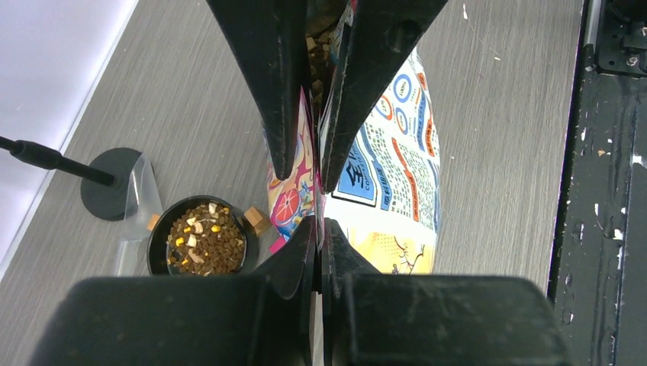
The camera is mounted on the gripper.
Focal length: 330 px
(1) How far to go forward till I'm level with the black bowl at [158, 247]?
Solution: about 4.8 in
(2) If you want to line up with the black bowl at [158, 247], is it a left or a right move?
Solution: left
